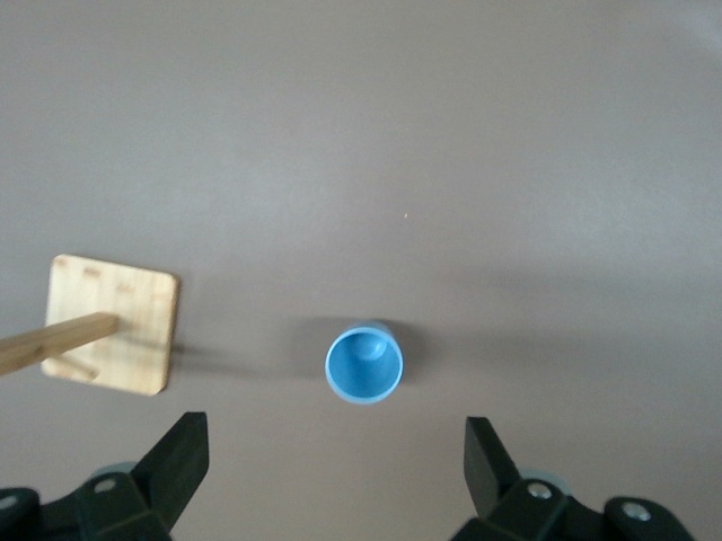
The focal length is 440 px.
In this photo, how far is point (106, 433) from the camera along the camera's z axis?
0.584m

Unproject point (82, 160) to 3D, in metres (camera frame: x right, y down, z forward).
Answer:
(-0.359, -0.146, 0.552)

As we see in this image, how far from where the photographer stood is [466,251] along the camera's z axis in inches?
21.29

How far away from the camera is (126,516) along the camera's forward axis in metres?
0.096

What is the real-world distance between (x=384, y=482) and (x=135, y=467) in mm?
513

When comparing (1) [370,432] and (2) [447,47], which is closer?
(2) [447,47]

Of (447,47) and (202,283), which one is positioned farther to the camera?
(202,283)

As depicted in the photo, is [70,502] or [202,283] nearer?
[70,502]

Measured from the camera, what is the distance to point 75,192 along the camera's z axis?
21.89 inches

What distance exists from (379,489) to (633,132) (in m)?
0.548

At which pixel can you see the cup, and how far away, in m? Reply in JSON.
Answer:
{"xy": [364, 364], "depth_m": 0.549}

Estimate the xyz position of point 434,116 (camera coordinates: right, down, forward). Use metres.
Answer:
(0.085, -0.192, 0.528)

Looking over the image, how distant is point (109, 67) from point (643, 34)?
64.6 centimetres

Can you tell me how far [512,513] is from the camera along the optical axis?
9.9 cm

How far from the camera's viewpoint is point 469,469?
0.145 meters

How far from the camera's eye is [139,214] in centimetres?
55.5

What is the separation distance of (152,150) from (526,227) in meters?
0.475

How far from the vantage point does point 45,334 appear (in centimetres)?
44.6
